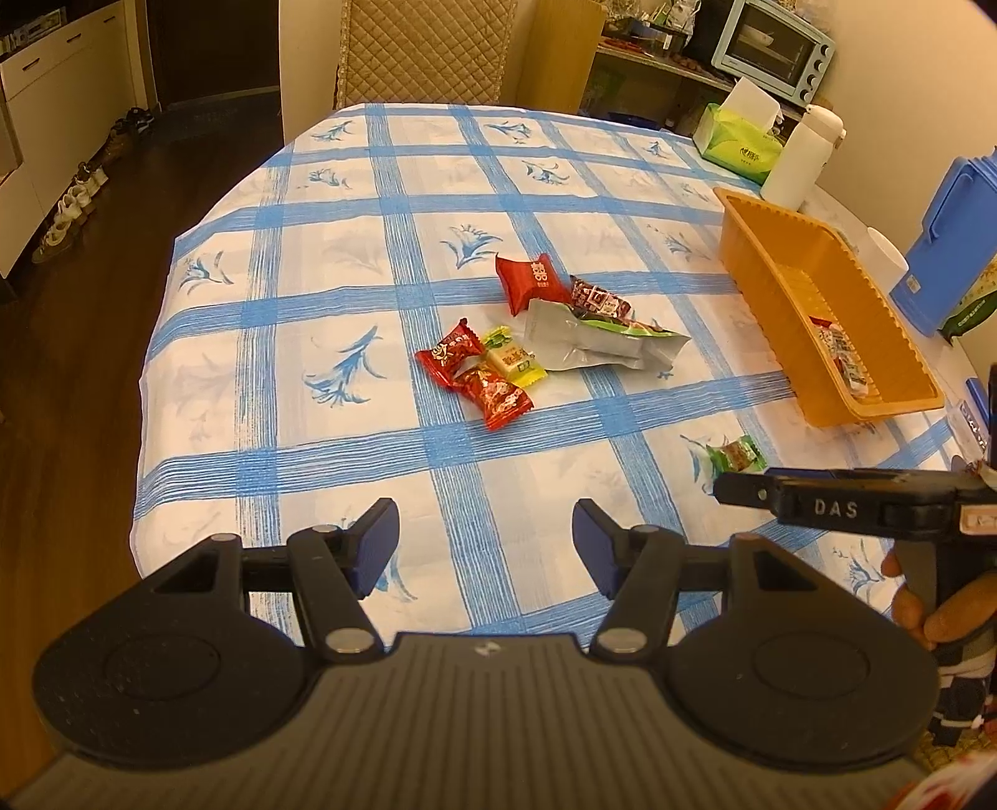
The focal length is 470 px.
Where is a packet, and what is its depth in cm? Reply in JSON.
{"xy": [503, 352], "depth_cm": 29.7}
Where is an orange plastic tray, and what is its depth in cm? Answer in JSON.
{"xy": [787, 263], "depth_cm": 46.4}
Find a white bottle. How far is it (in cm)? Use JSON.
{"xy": [808, 150], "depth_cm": 48.1}
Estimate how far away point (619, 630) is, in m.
0.062
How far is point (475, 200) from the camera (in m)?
0.413
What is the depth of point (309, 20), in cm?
90.4
